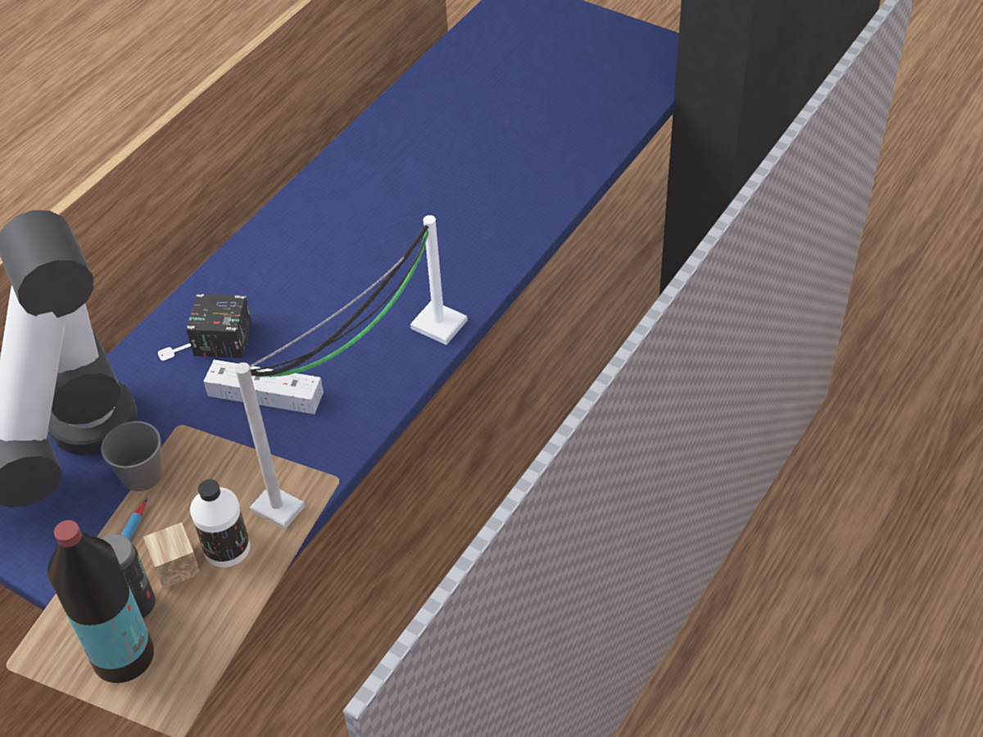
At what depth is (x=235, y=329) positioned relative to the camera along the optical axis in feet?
7.746

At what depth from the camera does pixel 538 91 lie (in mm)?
2838

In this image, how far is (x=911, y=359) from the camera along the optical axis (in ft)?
11.542

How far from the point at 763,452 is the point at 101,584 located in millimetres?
1621

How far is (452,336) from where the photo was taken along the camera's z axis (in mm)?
2415

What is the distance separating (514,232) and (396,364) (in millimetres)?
365

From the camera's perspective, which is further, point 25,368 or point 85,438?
point 85,438

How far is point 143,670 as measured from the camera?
2027mm

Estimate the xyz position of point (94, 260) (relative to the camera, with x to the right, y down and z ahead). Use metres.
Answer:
(-0.706, -0.192, 2.581)

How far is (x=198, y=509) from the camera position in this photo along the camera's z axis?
2.060m

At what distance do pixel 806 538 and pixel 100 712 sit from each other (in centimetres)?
154.8

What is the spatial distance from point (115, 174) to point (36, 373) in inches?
22.55

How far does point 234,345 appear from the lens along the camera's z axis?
7.822 ft

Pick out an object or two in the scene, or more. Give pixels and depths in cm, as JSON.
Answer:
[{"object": "cup", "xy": [134, 454], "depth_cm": 226.2}, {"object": "box", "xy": [219, 326], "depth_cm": 236.7}]

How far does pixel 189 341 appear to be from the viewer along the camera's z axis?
7.827ft

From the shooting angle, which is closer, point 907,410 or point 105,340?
point 105,340

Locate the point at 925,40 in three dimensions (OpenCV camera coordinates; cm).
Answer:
(129.6, -98.0, 433.3)
